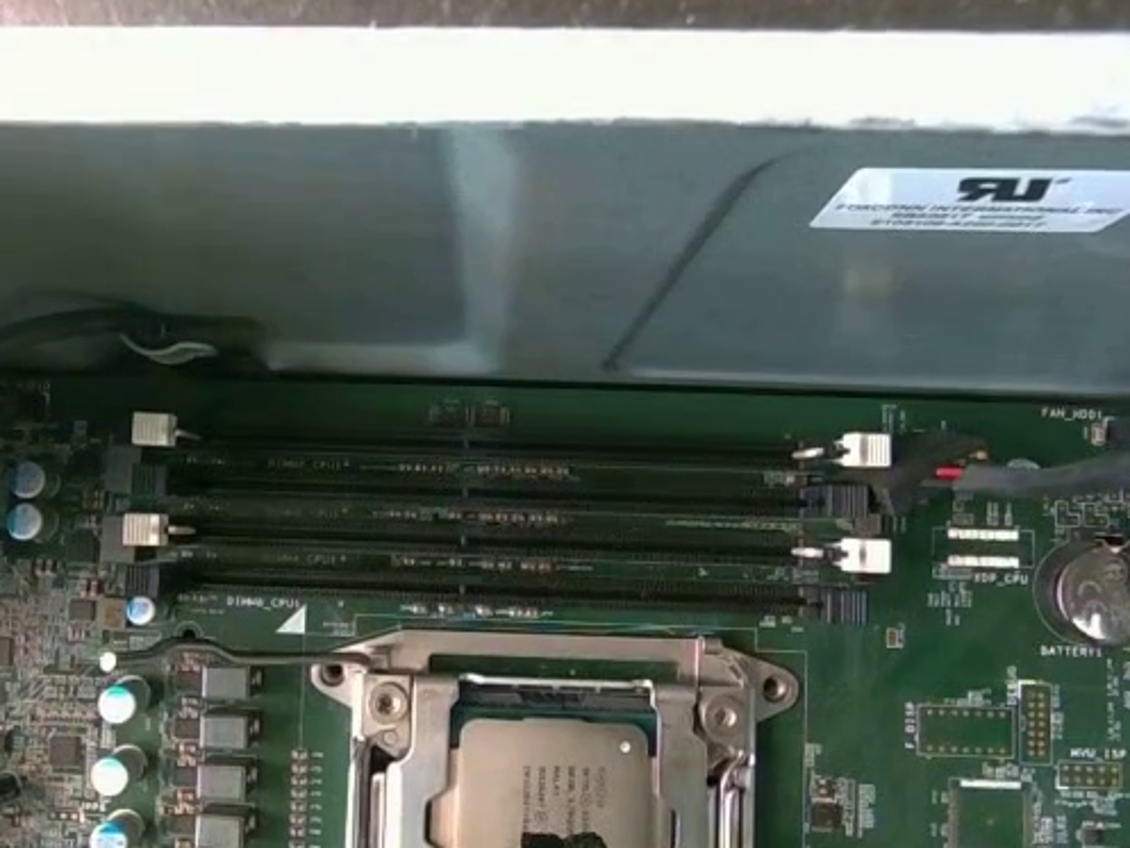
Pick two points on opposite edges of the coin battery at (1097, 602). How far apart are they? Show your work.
Actual size ~ 2.2 cm
Edges: (1097, 535), (1097, 644)
Size in pixels = 644 - 535 = 109 px
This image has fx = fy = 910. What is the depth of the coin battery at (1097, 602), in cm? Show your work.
Depth = focal length * actual size / size in pixels = 910 * 2.2 / 109 = 18.4 cm
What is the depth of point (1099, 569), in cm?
18.5
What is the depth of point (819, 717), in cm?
19.1
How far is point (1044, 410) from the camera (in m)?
0.194
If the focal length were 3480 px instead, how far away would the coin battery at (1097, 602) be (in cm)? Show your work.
Depth = focal length * actual size / size in pixels = 3480 * 2.2 / 109 = 70.2 cm
